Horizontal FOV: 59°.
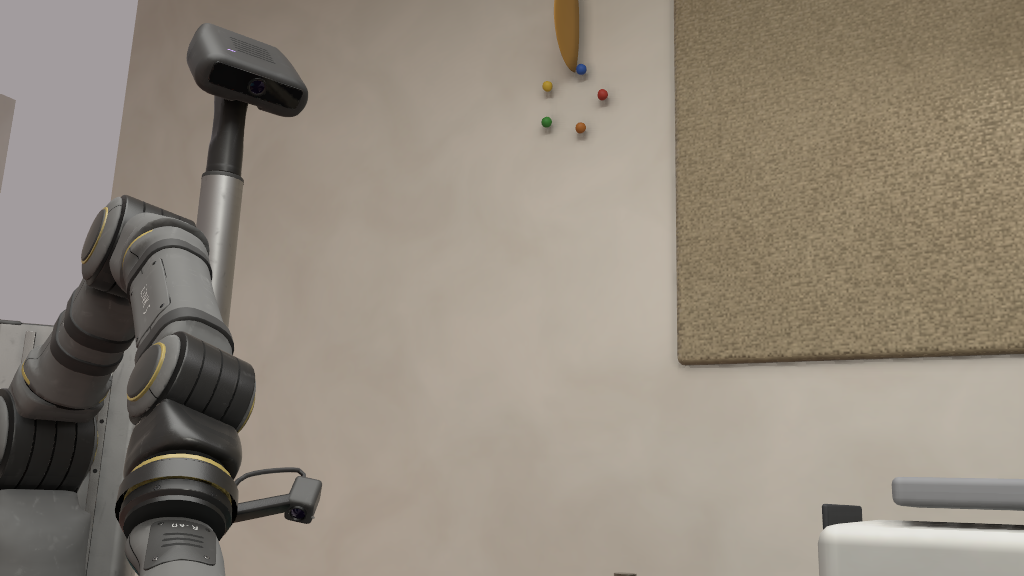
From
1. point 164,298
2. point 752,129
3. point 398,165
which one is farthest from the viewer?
point 398,165

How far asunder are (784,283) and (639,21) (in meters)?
0.84

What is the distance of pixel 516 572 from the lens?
2266 millimetres

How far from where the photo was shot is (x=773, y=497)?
2040 millimetres

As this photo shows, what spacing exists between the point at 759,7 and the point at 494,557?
1.55 meters

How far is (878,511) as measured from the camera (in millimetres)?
1941

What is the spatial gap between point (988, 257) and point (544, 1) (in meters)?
1.37

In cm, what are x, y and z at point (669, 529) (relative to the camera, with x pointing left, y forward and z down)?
(-37.0, 212.5, 56.7)

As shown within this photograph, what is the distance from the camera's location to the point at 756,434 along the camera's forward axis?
6.842 ft

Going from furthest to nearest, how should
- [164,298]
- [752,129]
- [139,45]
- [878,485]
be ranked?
[139,45] > [752,129] > [878,485] > [164,298]

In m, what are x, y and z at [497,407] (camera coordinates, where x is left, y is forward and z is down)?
(0.038, 2.388, 0.315)

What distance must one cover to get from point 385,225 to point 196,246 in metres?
1.95

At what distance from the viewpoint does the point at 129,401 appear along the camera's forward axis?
563 mm

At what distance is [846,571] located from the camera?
89.1 cm

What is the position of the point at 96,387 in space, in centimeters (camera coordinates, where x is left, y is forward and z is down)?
(40.7, 88.7, 9.8)

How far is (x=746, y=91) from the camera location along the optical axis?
2257 millimetres

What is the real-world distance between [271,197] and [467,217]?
0.73m

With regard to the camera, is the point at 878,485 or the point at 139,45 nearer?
the point at 878,485

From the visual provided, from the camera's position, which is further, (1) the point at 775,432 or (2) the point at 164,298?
(1) the point at 775,432

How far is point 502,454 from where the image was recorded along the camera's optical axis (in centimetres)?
235.3

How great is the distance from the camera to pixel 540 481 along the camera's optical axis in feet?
7.52

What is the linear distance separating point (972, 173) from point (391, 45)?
1.69m

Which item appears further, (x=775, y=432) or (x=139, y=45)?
(x=139, y=45)
